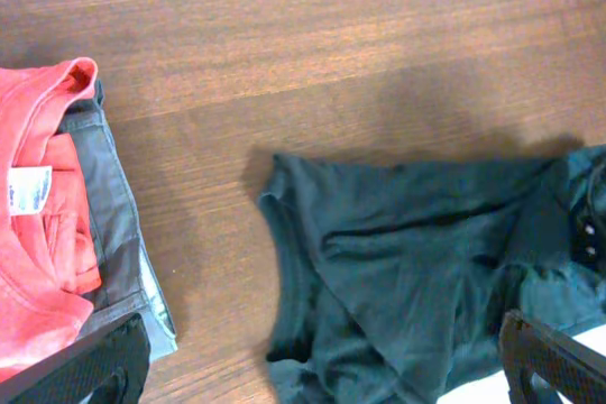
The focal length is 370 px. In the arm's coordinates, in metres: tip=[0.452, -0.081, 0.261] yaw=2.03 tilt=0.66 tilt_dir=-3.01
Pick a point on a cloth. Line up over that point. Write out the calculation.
Cloth: at (423, 246)
Going straight down, the gripper lands at: (258, 279)
Error right in the image ≈ 0.170 m
Error up in the image ≈ 0.034 m
Image right, in the arm's axes = (cos(yaw), sin(yaw)) = (cos(2.03), sin(2.03)) = (-0.443, 0.896)
Image up, in the arm's axes = (-sin(yaw), cos(yaw)) = (-0.896, -0.443)
Move = error right × image right + error up × image up = 0.170 × (-0.443, 0.896) + 0.034 × (-0.896, -0.443) = (-0.106, 0.137) m
Target = tip + move = (0.452, -0.081) + (-0.106, 0.137) = (0.346, 0.056) m
Distance to move = √((-0.106)² + 0.137²) = 0.173 m
Already lined up (within 0.02 m)? 0.173 ≥ 0.02, so no
